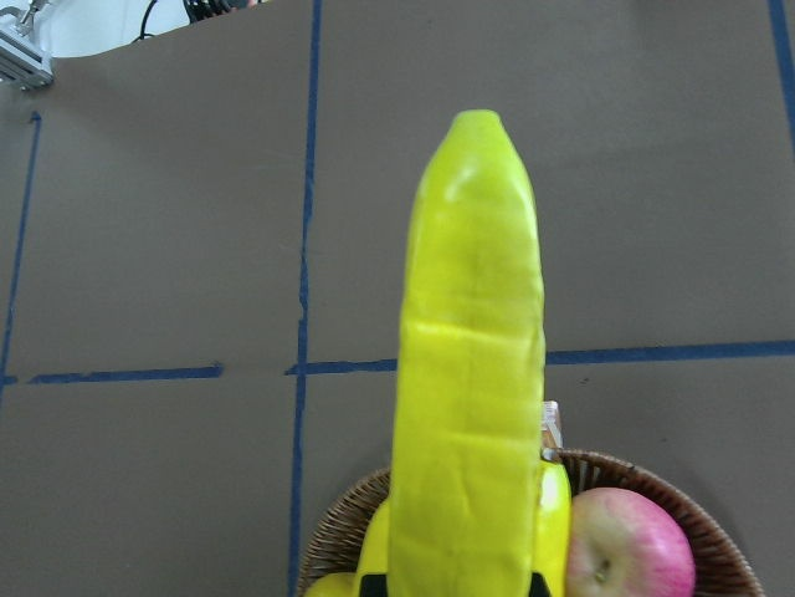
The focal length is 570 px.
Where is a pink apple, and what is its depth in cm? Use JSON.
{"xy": [627, 546], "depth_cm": 32.2}
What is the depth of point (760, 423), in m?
0.38
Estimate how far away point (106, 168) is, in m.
0.67
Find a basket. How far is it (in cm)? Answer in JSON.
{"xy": [724, 572], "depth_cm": 34.2}
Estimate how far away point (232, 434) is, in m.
0.53
